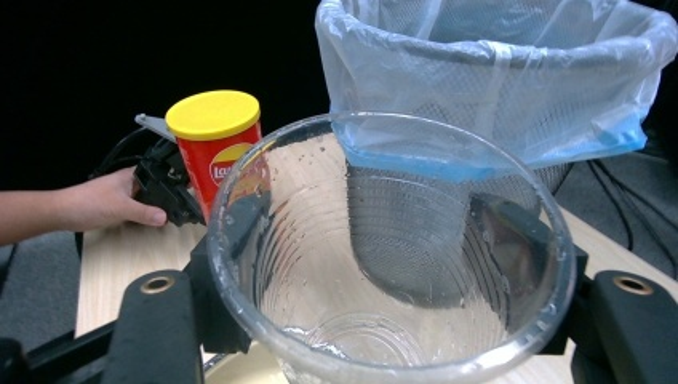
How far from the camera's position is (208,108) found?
27.6cm

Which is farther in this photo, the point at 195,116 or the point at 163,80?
the point at 163,80

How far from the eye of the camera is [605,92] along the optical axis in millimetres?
204

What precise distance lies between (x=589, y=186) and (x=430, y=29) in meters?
1.50

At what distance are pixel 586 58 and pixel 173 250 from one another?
446 millimetres

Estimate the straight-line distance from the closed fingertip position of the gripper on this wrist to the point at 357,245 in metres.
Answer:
0.05

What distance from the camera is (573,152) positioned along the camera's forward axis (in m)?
0.22

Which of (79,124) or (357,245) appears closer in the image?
(357,245)

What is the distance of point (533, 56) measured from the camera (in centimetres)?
17.7

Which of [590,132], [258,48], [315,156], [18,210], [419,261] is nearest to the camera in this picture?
[315,156]

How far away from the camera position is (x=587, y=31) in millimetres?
291

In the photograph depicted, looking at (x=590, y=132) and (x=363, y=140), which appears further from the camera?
(x=590, y=132)

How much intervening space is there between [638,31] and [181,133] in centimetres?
33.1

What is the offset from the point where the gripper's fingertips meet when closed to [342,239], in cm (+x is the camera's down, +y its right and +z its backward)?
(1.5, -0.7, -4.8)

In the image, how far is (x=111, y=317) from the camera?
0.36 meters

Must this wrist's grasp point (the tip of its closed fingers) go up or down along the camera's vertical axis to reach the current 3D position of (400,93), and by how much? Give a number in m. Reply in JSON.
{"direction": "up", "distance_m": 0.067}

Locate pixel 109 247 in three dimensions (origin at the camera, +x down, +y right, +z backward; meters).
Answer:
(0.071, -0.293, -0.442)

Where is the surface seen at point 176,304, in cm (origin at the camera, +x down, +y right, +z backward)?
(2.0, -2.8, -6.0)

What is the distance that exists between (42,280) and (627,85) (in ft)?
5.55

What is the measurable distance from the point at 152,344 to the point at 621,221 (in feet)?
5.57

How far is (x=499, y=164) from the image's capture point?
0.10m

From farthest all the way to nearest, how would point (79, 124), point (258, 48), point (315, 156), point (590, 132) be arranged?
point (258, 48) → point (79, 124) → point (590, 132) → point (315, 156)

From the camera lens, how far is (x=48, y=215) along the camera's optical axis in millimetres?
396

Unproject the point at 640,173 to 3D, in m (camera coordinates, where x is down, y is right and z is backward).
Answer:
(-0.080, 1.336, -1.526)

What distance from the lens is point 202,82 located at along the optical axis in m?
0.85

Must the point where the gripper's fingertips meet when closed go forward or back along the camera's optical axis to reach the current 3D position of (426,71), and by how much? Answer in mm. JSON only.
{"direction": "forward", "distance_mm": 84}

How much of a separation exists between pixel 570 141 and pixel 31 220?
52.9 cm
